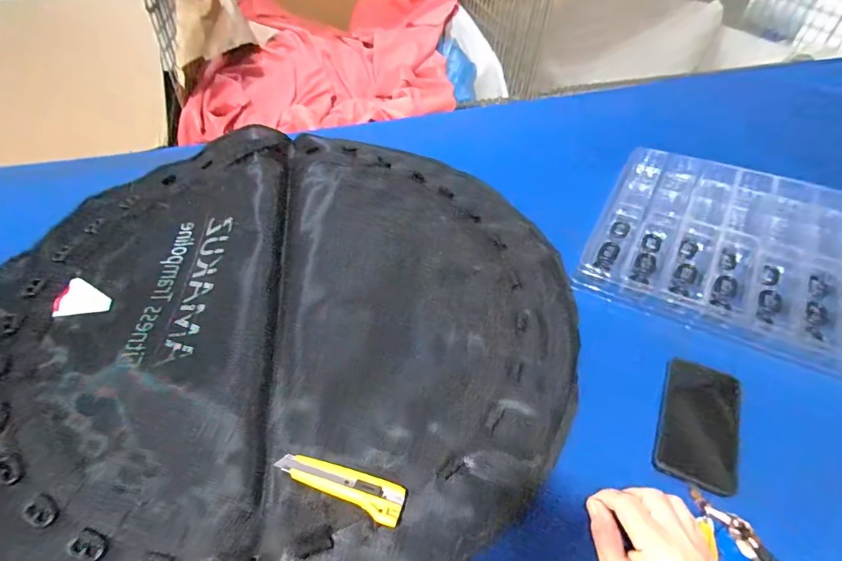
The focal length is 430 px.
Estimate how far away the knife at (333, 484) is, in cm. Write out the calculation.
Edges: (285, 455), (401, 513)
Actual span parallel to the image plane ≈ 14.2 cm
Span in the image = sqrt((401 - 285)^2 + (513 - 455)^2) = 130 px
Distance from the camera = focal length * actual span / span in the image = 430 * 14.2 / 130 = 47.0 cm
